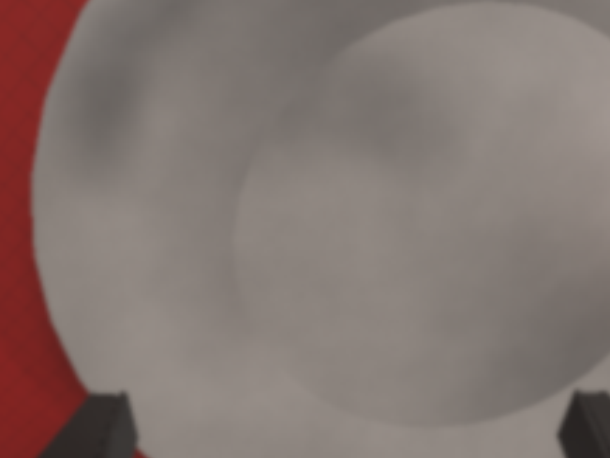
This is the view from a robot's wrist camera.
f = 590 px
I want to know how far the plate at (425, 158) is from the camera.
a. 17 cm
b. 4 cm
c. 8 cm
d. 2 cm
a
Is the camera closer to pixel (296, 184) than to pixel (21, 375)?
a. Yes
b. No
a
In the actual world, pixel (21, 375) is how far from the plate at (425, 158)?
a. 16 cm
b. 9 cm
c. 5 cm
a
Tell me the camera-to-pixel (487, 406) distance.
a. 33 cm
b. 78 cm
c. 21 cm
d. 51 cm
c
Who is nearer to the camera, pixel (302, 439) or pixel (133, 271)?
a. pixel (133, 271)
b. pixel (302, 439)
a
